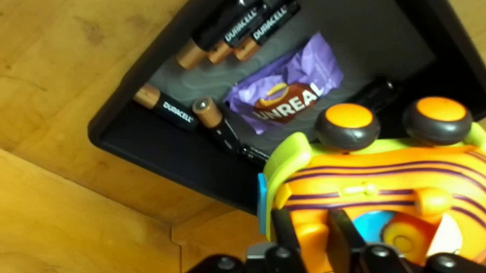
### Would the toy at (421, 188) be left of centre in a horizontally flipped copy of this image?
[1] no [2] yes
2

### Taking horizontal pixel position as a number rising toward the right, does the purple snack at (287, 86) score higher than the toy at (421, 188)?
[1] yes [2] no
2

